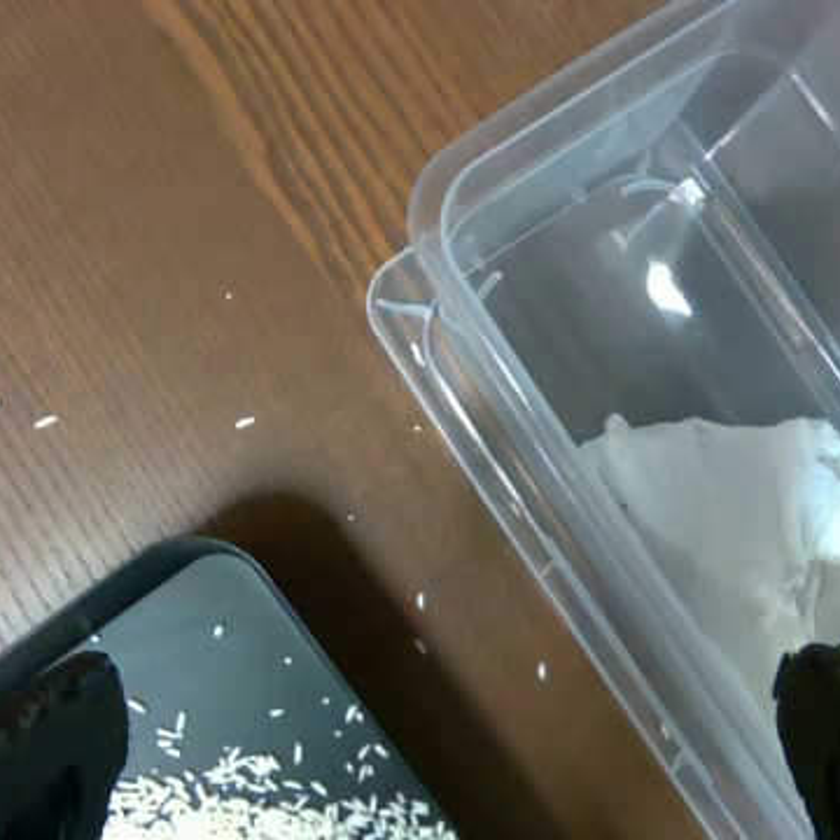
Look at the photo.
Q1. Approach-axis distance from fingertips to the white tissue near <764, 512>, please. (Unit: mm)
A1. 143 mm

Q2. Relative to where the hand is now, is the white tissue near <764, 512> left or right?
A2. right

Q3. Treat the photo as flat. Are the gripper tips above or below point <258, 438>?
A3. below

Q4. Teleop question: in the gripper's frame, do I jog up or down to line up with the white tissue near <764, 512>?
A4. down

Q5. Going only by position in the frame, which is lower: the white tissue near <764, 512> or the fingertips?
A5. the fingertips

